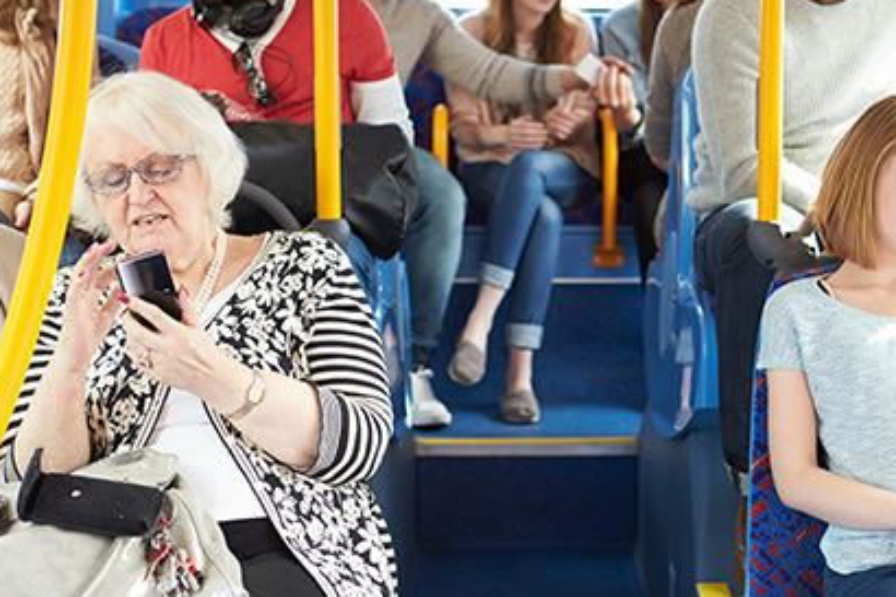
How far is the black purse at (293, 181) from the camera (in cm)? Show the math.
Edge pixels: (231, 205), (416, 204)
Physical size ≈ 35.4 cm
Size in pixels = sqrt((416 - 231)^2 + (205 - 204)^2) = 185 px
Focal length ≈ 1270 px
Distance = focal length * physical size / size in pixels = 1270 * 35.4 / 185 = 243.0 cm
